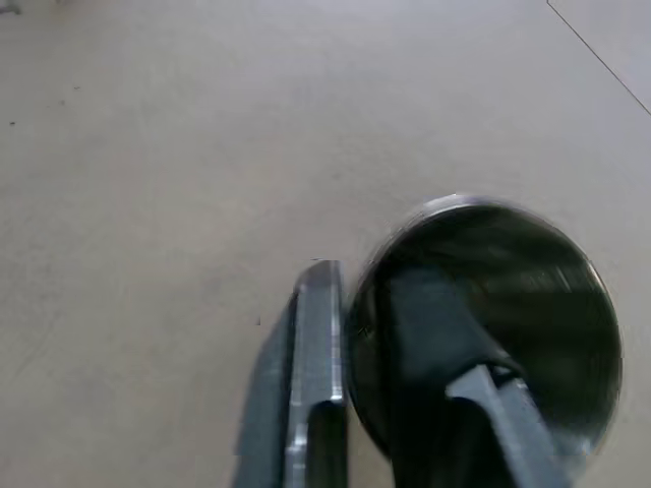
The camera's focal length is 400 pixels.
In the real scene, the spot at (537, 242) and the spot at (79, 371) are separated by 132 millimetres, point to point.
Going straight from the spot at (301, 148) to the spot at (320, 238) covers 35 millimetres.
From the viewpoint of this photo, the spot at (75, 401) is 114 millimetres away.
The camera sees the spot at (320, 238) at a depth of 143 millimetres.
The actual distance between the spot at (75, 401) and the spot at (175, 114) is close to 99 millimetres.
The range from the camera to the spot at (301, 148) is 151 millimetres.
The spot at (537, 242) has a depth from the camera of 100 millimetres.
